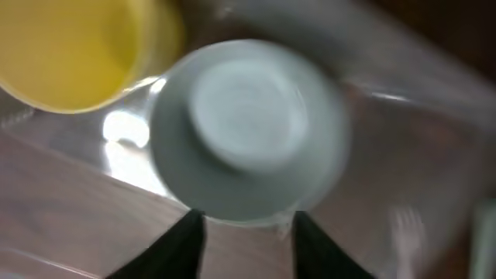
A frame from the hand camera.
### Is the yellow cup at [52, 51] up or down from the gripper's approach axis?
up

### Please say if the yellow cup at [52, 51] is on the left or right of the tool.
left

